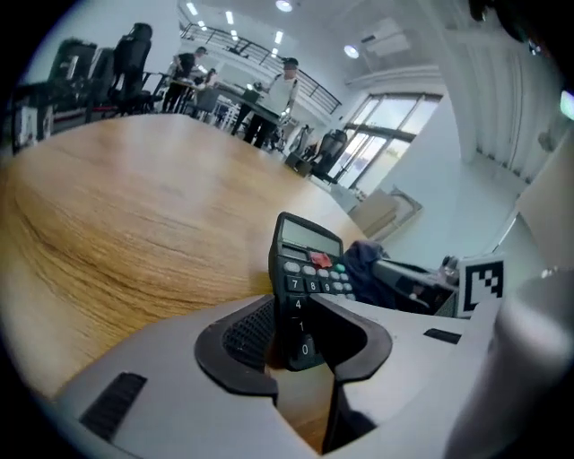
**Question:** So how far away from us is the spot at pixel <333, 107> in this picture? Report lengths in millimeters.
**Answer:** 4539 millimetres

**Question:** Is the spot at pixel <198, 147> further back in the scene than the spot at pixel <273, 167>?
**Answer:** no

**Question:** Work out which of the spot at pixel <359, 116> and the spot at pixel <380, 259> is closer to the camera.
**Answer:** the spot at pixel <380, 259>

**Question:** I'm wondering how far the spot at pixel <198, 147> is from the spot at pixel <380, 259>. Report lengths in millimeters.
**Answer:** 490 millimetres

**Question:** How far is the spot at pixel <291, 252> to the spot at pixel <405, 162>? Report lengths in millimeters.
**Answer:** 3466 millimetres

